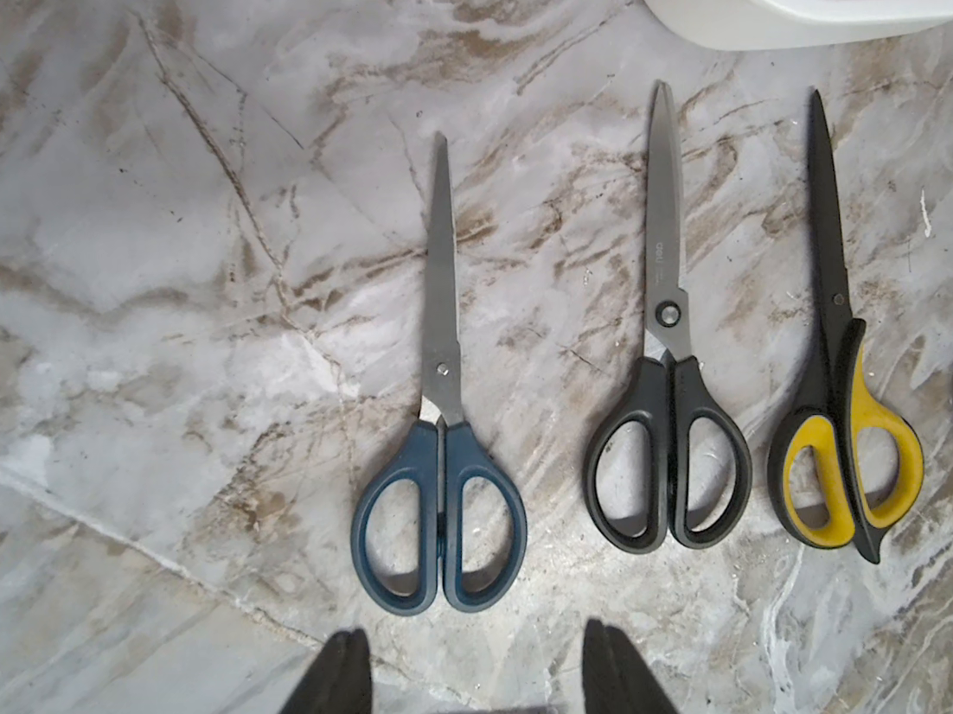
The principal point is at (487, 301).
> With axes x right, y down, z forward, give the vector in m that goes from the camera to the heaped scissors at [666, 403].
(0.072, 0.028, 0.227)
